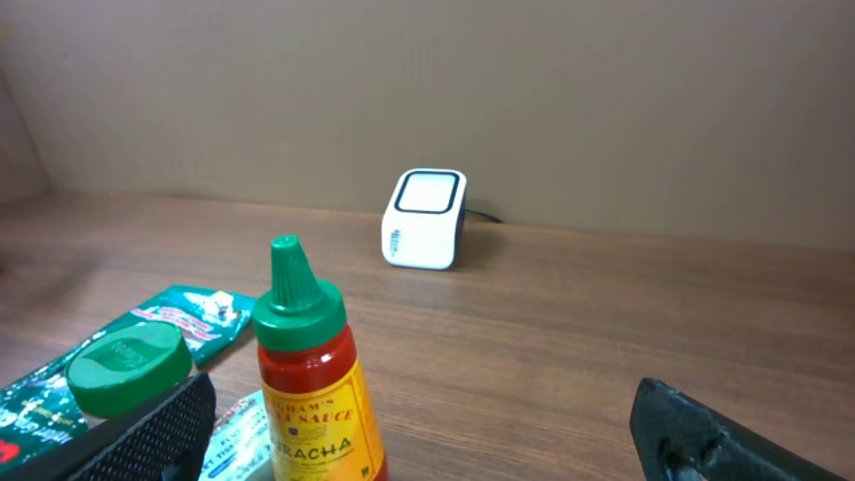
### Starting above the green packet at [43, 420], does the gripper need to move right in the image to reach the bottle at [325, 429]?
yes

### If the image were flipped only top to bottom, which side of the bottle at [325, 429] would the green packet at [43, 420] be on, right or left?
left

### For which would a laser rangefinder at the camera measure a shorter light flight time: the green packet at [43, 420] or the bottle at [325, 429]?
the bottle

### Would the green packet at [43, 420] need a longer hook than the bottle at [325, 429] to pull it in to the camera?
yes

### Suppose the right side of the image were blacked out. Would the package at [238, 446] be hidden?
no

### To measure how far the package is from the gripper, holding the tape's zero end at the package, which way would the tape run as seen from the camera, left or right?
right

